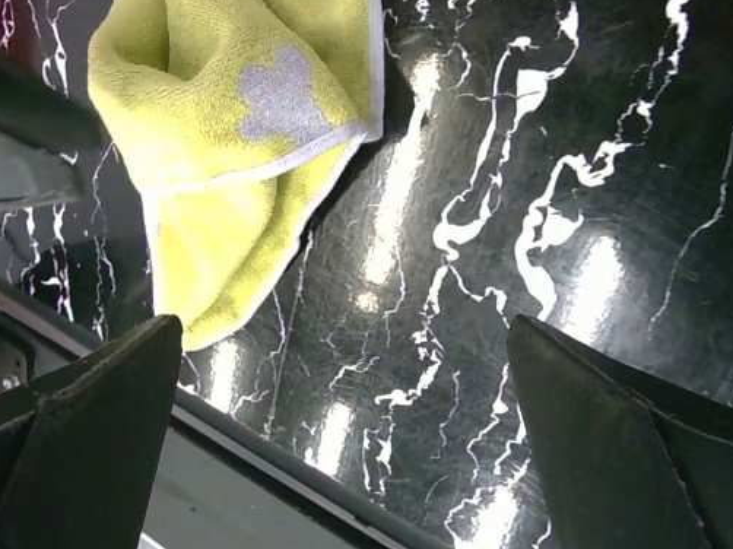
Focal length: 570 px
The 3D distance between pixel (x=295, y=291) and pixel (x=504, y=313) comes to 121 millimetres.
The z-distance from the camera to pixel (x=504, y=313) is 280 millimetres.
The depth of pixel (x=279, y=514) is 394 millimetres.
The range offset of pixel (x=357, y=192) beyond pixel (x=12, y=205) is 119 millimetres.
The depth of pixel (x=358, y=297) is 315 millimetres.
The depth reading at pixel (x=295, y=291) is 333 millimetres.
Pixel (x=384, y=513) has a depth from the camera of 353 millimetres.
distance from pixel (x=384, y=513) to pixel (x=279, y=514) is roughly 83 millimetres
